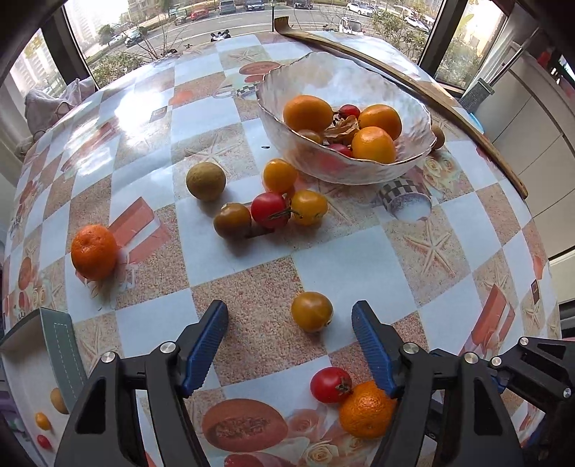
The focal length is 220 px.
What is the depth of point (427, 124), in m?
0.121
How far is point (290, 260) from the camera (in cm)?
13.3
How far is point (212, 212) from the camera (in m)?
0.142
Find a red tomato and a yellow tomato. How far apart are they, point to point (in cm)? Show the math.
Red tomato: at (330, 386), depth ≈ 9.7 cm
Yellow tomato: at (308, 205), depth ≈ 12.6 cm
Offset in the image plane ≈ 9.7 cm
Depth offset = 12.6 − 9.7 = 2.9 cm
Straight-line distance = √(offset in the image plane² + depth offset²) = √(9.7² + 2.9²) = 10.1 cm
